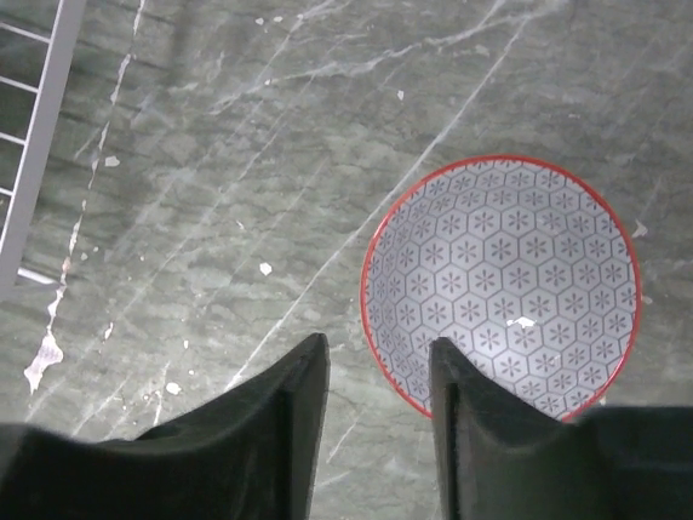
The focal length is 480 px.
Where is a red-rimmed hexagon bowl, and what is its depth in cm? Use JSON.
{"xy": [502, 285], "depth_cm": 24.0}
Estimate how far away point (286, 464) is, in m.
0.095
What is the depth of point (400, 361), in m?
0.209
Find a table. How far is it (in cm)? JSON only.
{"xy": [218, 182], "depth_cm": 28.5}
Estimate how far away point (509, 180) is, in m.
0.211
